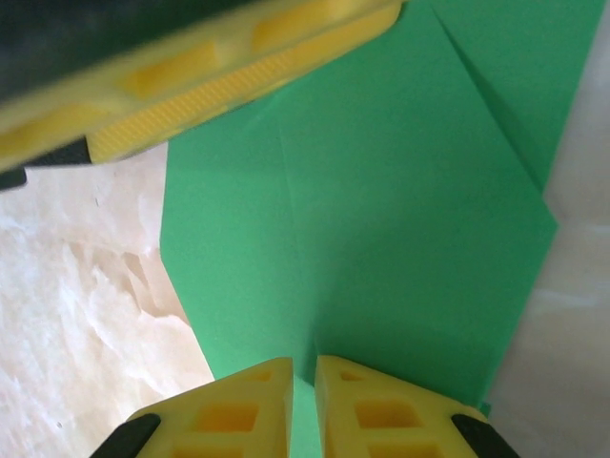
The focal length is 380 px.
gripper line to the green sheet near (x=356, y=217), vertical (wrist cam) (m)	up 0.04
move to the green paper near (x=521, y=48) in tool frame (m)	right 0.03 / up 0.07 / back 0.00
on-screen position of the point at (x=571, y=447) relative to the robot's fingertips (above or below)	below
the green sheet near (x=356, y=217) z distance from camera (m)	0.08
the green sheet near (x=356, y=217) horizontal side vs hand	right
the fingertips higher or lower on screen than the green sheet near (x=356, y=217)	lower
